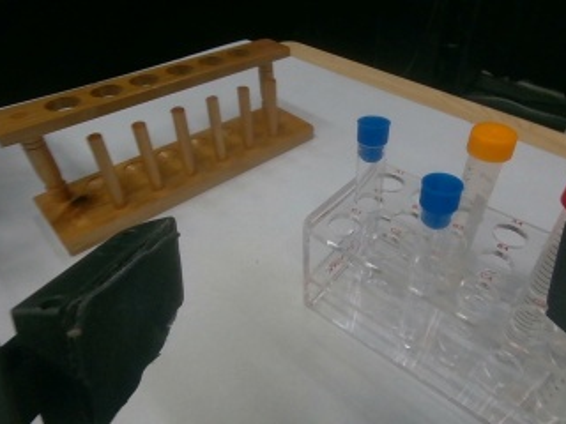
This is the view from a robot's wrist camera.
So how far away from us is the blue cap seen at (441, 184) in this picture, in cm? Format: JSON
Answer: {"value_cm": 15.4}
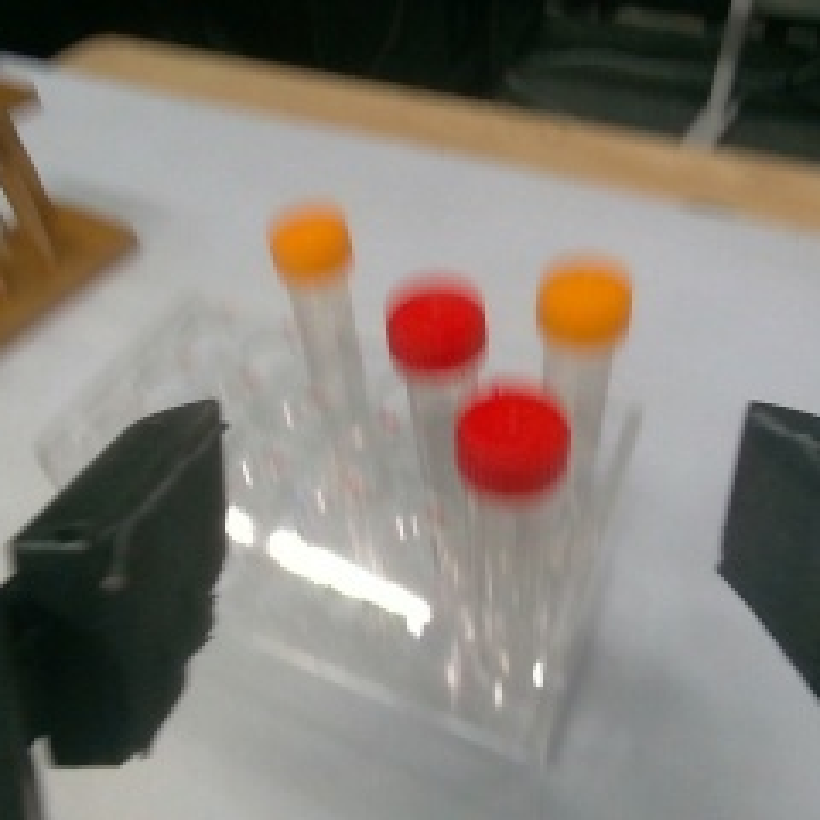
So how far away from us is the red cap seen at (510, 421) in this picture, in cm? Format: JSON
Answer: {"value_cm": 13.3}
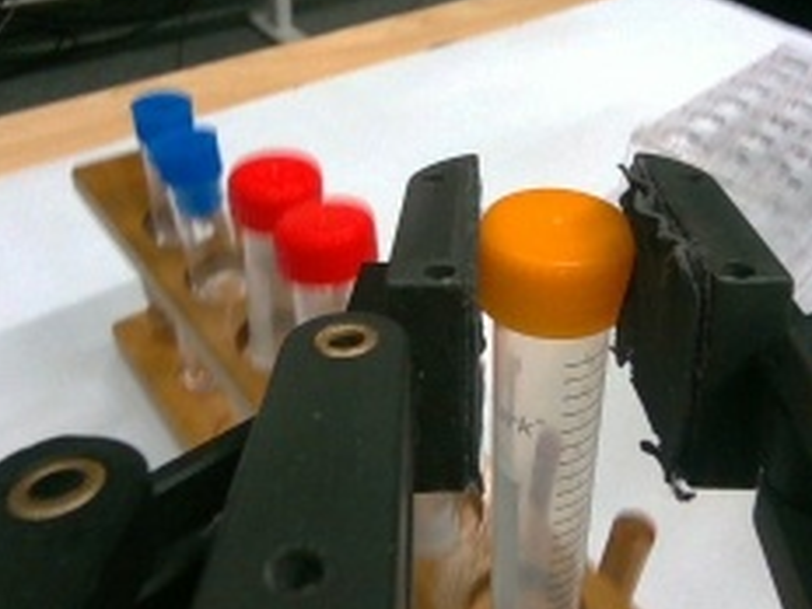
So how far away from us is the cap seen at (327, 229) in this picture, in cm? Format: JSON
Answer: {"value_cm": 15.2}
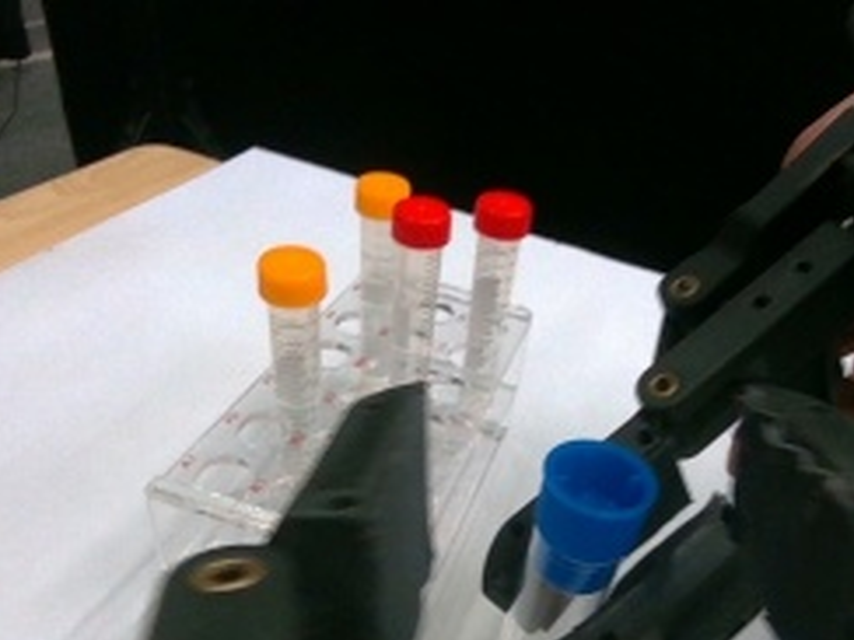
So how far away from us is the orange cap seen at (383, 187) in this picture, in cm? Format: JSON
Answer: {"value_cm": 29.2}
